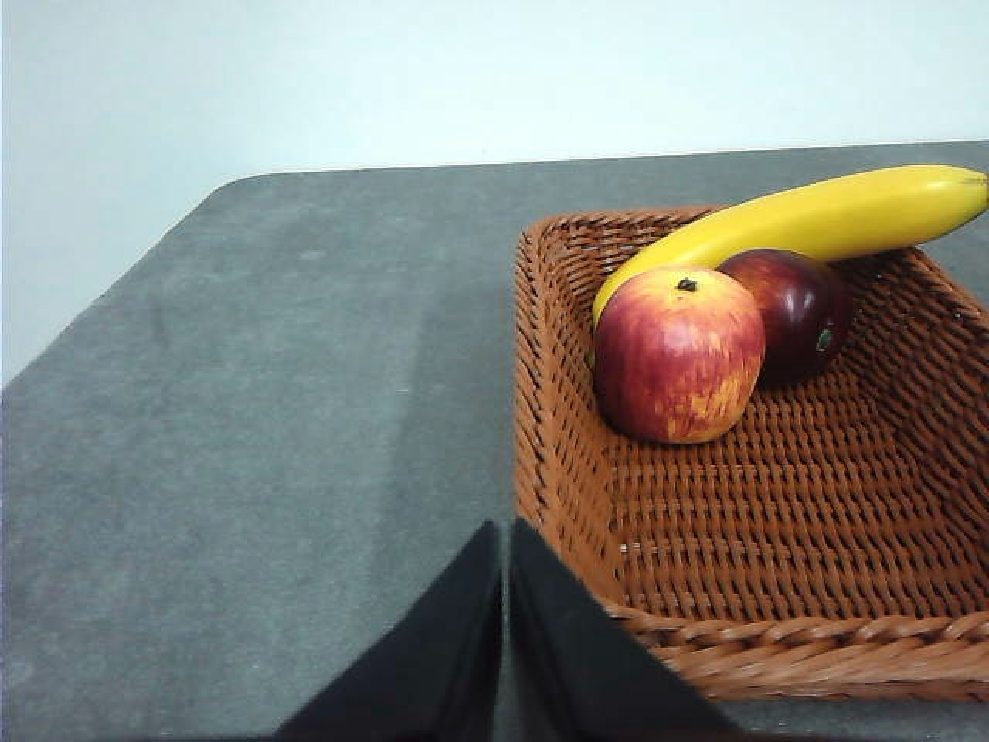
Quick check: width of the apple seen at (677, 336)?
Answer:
67 millimetres, roughly.
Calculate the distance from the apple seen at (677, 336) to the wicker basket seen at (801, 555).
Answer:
Approximately 92 millimetres.
